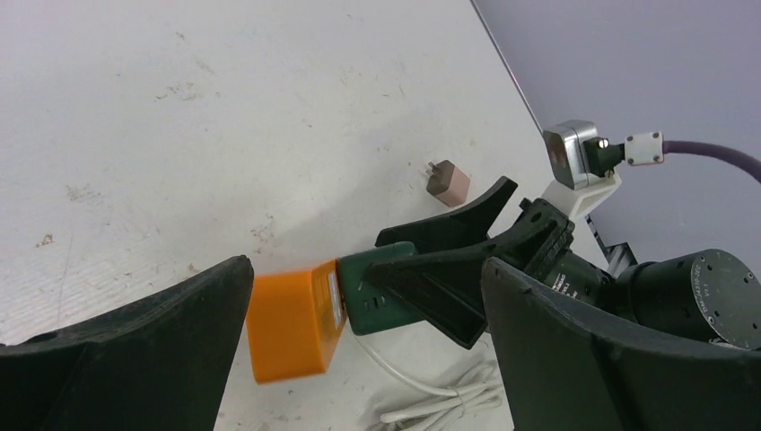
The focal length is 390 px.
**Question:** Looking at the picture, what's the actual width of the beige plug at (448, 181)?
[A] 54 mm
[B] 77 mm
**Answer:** A

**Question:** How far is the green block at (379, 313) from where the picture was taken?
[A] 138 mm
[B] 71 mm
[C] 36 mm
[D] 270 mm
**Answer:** D

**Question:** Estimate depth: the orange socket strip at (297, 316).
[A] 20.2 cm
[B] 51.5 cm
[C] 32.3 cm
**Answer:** A

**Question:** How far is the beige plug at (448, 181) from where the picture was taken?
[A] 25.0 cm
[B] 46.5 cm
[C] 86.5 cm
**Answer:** B

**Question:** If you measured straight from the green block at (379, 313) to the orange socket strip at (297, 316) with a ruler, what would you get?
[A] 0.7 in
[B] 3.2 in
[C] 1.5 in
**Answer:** B

